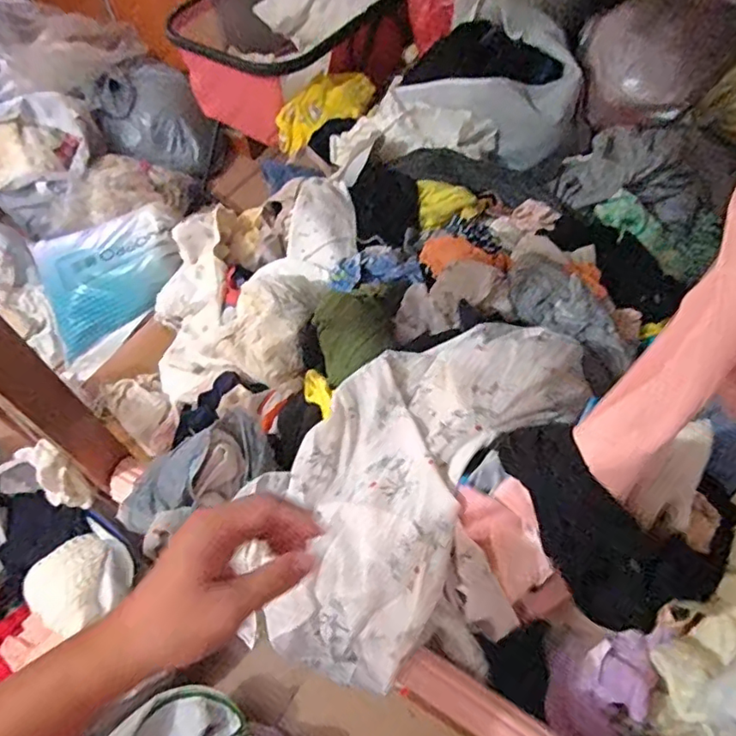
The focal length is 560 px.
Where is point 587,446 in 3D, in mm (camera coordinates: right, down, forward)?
(170, 61, 433)

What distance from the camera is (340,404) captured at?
0.698 metres

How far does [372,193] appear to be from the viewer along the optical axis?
1.129m

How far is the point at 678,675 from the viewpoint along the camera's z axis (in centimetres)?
67.5

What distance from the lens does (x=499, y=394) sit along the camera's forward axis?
641 mm

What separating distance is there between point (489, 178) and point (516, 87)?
0.233 meters

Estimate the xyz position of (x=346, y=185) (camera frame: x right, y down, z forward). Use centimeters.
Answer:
(-4.4, -37.1, 113.3)

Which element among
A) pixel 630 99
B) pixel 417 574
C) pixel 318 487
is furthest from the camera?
pixel 630 99

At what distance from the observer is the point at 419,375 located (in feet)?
2.316

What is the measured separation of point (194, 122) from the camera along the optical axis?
7.303 feet

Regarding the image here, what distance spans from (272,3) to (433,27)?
700 millimetres

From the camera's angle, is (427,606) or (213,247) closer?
(427,606)

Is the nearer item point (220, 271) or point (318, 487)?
point (318, 487)

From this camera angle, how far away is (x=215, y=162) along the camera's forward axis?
2278 millimetres

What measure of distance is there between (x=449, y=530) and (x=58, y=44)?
8.796 feet

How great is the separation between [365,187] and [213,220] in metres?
0.324

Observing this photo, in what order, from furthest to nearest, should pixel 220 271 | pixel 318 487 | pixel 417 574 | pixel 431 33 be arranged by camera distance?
pixel 431 33
pixel 220 271
pixel 318 487
pixel 417 574

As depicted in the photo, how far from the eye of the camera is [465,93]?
4.025ft

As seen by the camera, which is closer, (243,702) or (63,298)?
(243,702)

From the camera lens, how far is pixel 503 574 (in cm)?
55.9

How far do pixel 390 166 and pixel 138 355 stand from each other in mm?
665

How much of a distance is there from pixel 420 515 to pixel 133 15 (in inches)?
100.64

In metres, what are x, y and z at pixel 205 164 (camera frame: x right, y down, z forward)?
(-0.660, -0.827, 2.264)
